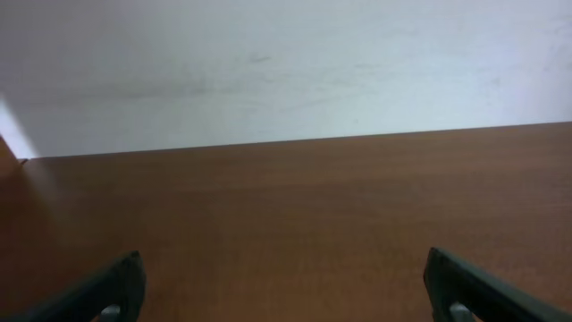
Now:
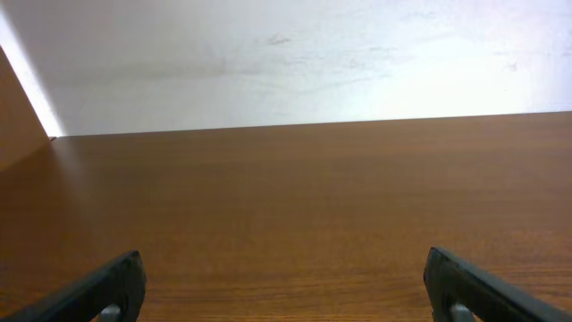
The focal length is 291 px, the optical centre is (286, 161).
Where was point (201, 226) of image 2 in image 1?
[185, 270]
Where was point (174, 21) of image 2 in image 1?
[148, 40]
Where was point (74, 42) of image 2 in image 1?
[40, 62]
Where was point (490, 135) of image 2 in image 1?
[473, 152]
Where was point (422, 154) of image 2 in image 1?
[407, 176]
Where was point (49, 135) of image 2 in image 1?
[19, 157]
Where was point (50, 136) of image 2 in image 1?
[20, 158]
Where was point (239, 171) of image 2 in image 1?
[223, 200]
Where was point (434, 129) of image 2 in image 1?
[419, 145]
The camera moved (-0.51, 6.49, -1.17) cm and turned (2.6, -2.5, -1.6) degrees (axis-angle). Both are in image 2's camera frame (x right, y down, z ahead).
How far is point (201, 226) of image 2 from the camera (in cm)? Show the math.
Match in image 1: (185, 270)
Lens distortion: small
Corrected for the turn = (185, 270) rotated by (-2.6, 2.5, 1.6) degrees = (194, 281)
Disparity in y = 281 - 226 = 55 px
Pixels from centre = 281 - 161 = 120 px
Depth = (focal length * move down - pixels from centre * move ahead) / disparity = (291 * 6.49 - 120 * (-1.17)) / 55 = (1888.59 - (-140.4)) / 55 = 2028.99 / 55 = 36.9 cm
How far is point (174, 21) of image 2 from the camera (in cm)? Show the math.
Match in image 1: (148, 40)
Lens distortion: small
Corrected for the turn = (148, 40) rotated by (-2.6, 2.5, 1.6) degrees = (169, 54)
Disparity in y = 54 - 21 = 33 px
Pixels from centre = 54 - 161 = -107 px
Depth = (focal length * move down - pixels from centre * move ahead) / disparity = (291 * 6.49 - (-107) * (-1.17)) / 33 = (1888.59 - 125.19) / 33 = 1763.4 / 33 = 53.4 cm
